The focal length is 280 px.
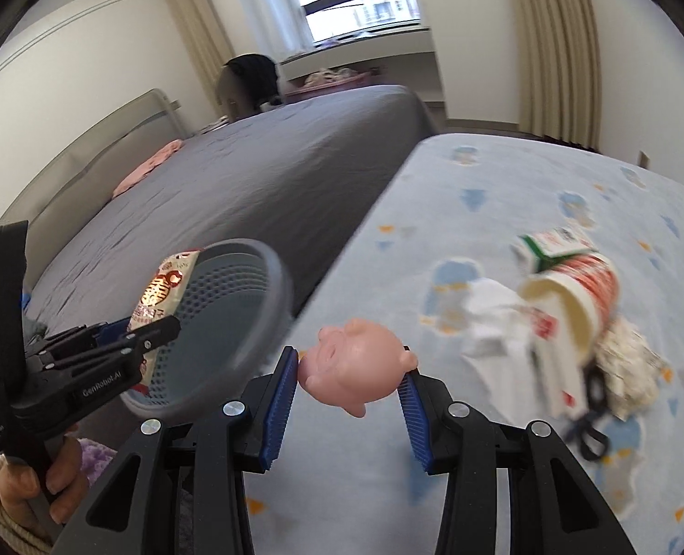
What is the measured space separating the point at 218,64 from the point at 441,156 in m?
2.672

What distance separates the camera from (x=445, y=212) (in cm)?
31.5

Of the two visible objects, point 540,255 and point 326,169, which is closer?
point 540,255

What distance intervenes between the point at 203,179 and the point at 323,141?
32.6cm

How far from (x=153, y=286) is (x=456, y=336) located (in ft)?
0.808

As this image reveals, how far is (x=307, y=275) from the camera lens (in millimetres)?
633

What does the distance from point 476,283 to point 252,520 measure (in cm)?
25.4

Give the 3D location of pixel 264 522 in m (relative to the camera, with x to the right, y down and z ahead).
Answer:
(-0.056, 0.171, 0.137)

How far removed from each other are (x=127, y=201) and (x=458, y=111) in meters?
2.083

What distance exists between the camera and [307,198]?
590 mm

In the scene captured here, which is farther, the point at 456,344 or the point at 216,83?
the point at 216,83

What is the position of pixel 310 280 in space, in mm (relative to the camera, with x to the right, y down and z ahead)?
(-73, 8, 647)

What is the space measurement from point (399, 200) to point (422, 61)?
2291 millimetres

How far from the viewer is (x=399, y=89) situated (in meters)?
0.878

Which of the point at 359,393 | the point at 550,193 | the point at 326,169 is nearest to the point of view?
the point at 359,393

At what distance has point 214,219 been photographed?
0.460 metres

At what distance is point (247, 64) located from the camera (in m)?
1.449

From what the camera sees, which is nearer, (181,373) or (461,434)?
(461,434)

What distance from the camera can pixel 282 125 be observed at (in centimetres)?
81.3

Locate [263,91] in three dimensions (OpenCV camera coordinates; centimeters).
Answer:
(-56.2, -133.5, 164.6)

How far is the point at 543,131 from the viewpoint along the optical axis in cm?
123.6

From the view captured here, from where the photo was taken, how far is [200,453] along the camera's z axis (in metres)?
0.053

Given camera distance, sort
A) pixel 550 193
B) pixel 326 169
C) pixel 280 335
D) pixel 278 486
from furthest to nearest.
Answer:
pixel 326 169, pixel 550 193, pixel 280 335, pixel 278 486
